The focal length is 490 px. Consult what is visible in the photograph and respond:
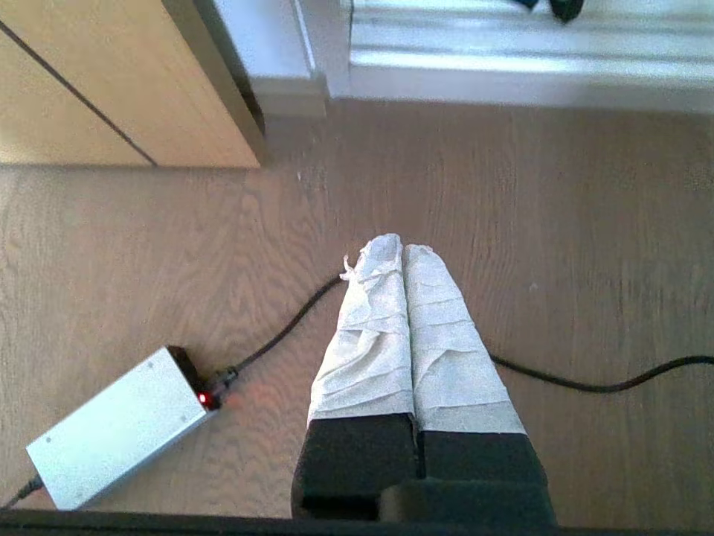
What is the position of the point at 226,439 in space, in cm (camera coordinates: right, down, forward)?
(-17.0, 22.3, 62.0)

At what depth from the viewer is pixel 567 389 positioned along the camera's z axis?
61.0cm

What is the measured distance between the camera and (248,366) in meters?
0.639

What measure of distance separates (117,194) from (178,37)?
35.9 cm

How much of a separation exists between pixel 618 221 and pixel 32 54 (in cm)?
70.6

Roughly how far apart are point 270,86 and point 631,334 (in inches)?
22.99

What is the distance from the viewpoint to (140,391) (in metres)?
0.586

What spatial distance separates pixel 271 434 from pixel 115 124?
0.429m

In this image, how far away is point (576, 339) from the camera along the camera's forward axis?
62.4 centimetres

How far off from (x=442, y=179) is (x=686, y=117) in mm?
358

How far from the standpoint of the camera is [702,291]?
0.632m

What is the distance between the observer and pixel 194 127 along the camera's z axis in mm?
574

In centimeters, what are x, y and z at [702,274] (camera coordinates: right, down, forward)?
(45.7, 0.9, 63.7)

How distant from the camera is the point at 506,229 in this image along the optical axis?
66.1 centimetres

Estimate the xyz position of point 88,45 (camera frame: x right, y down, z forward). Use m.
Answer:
(-0.240, -0.199, 0.428)

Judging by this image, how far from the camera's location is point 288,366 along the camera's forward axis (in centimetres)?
63.6

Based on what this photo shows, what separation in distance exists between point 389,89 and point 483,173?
0.182 meters

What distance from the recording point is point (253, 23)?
0.557 meters
